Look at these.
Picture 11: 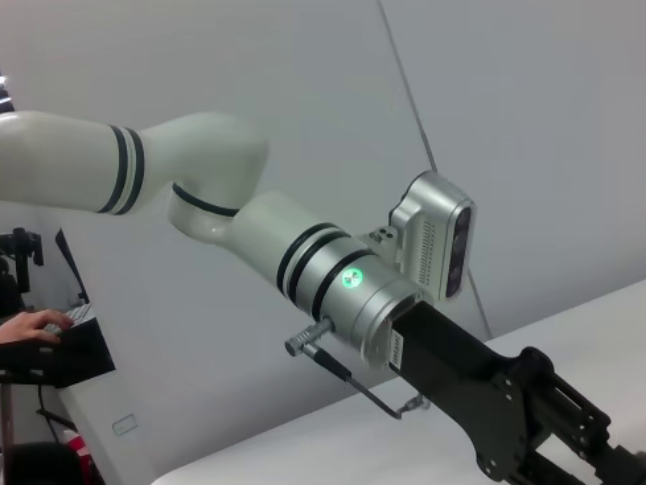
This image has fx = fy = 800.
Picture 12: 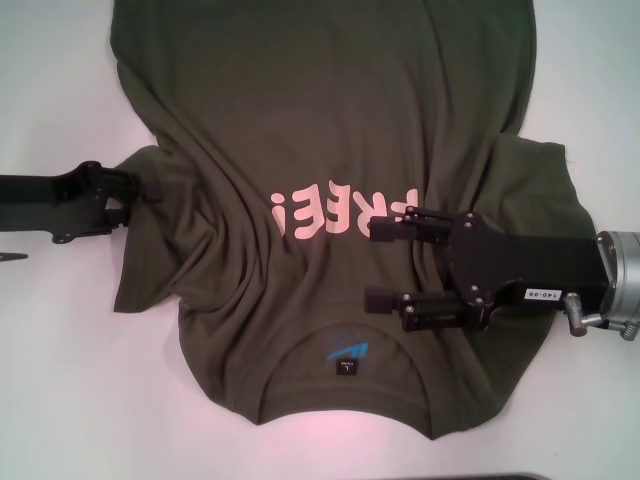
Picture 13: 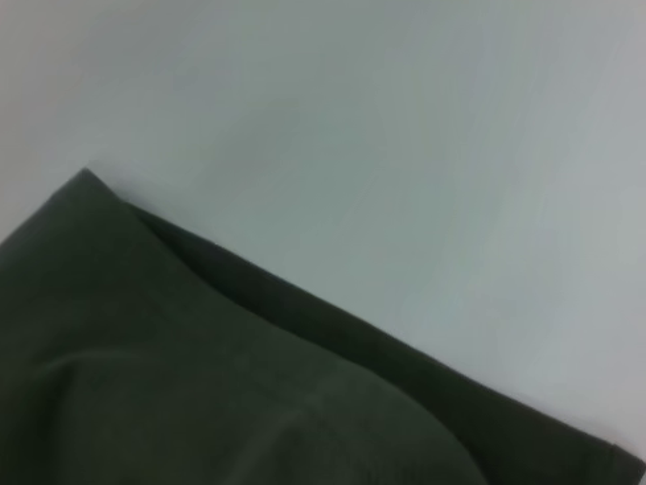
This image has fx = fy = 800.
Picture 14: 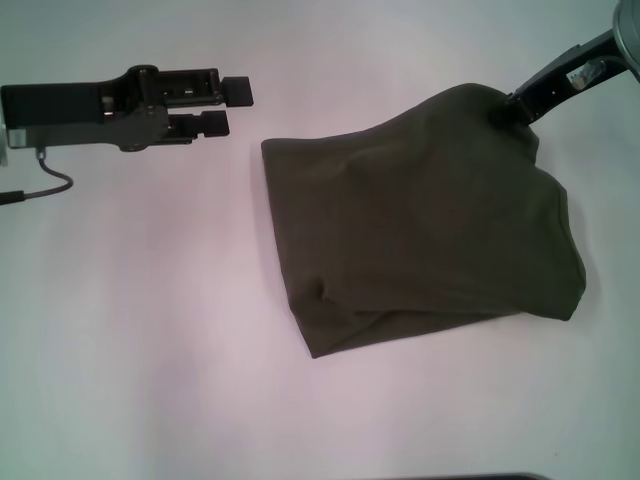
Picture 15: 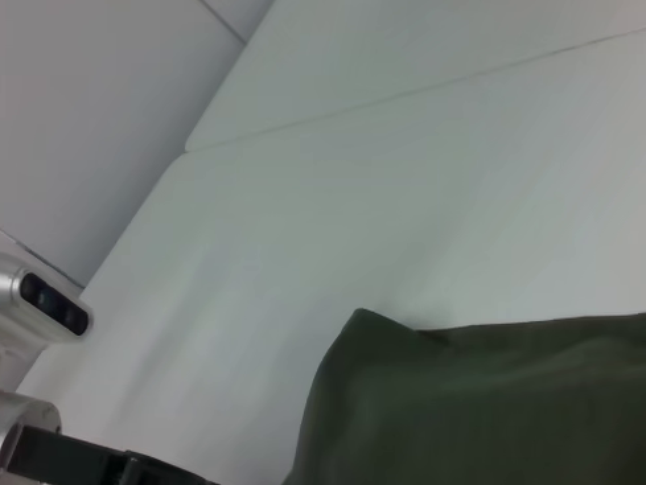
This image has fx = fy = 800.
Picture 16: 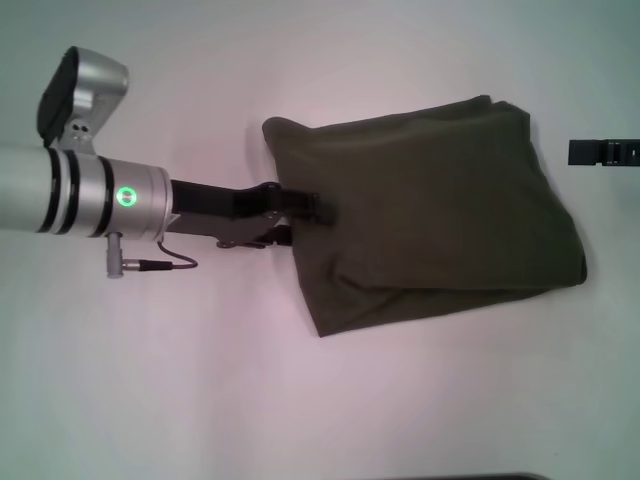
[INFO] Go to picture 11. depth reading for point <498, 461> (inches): 17.6
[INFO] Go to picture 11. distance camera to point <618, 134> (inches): 36.0
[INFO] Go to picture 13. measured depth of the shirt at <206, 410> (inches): 11.1
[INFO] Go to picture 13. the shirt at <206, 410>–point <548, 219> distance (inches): 6.0
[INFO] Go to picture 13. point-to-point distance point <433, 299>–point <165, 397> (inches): 4.2
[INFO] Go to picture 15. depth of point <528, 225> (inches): 18.4
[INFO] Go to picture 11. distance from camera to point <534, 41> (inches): 35.2
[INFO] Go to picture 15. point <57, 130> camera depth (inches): 39.2
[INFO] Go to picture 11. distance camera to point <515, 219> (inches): 35.9
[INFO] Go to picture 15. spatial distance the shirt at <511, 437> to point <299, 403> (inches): 6.9
